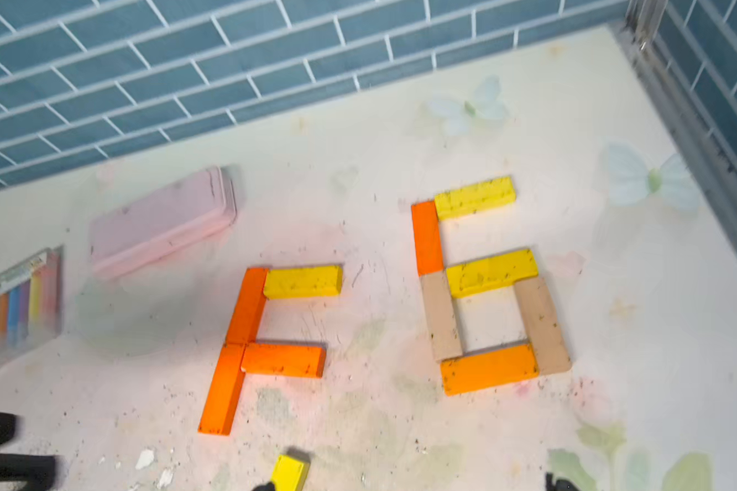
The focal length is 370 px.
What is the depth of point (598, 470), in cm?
31.0
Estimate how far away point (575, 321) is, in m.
0.365
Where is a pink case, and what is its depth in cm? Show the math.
Position in the image: (162, 223)
Endpoints: (90, 256), (233, 190)
Apparent span = sqrt((233 - 90)^2 + (256 - 190)^2) = 157 px
Real span: about 20.1 cm
Distance = focal length * real span / apparent span = 370 * 20.1 / 157 = 47.4 cm
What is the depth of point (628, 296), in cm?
36.5
